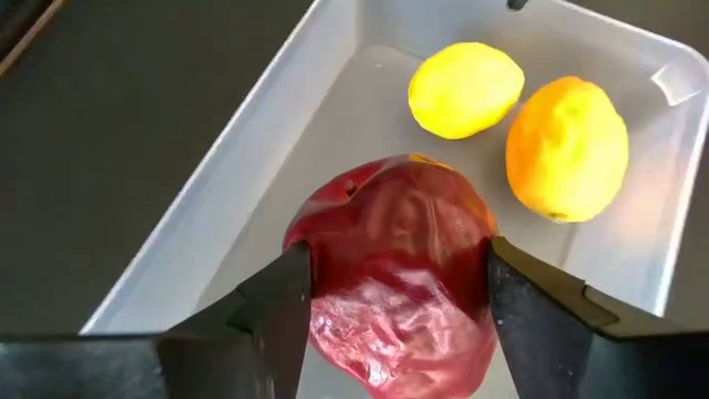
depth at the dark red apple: 8.8 centimetres
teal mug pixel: not in this picture
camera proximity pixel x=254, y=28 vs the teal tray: can't see any teal tray
